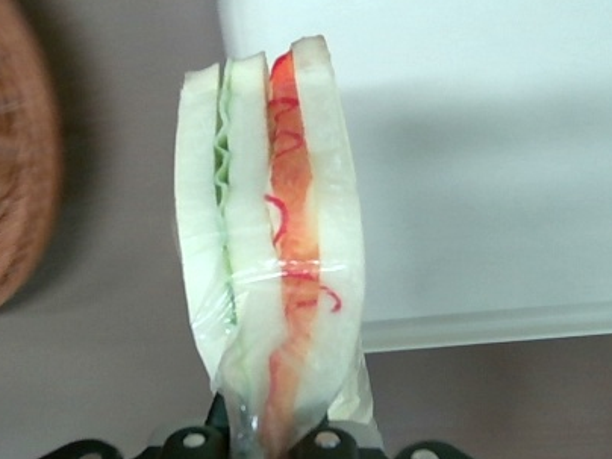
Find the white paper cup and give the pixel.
I don't see a white paper cup.

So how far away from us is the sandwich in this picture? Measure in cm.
14 cm

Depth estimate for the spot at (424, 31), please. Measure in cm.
33 cm

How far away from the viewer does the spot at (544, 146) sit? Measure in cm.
35 cm

